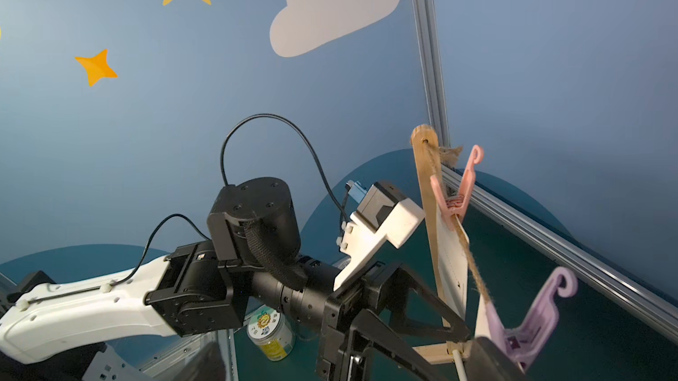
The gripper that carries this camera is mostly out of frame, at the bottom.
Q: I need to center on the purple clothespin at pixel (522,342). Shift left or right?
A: right
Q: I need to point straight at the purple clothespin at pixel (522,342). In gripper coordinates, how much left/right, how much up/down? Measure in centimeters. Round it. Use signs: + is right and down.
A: (10, 5)
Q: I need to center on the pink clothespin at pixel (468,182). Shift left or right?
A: right
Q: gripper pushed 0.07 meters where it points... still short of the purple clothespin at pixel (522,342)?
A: Nope
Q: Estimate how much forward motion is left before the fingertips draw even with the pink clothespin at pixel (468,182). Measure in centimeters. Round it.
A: 15
